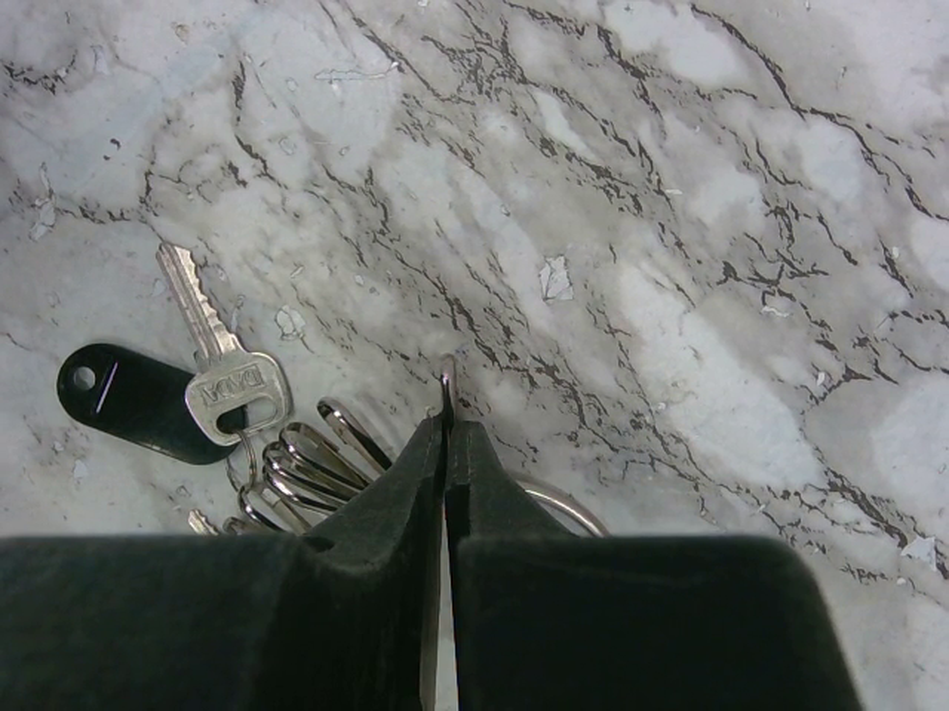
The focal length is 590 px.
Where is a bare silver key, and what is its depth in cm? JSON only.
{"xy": [235, 376], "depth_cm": 15.1}
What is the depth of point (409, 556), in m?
0.065
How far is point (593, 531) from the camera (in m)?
0.156
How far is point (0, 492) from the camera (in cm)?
16.0
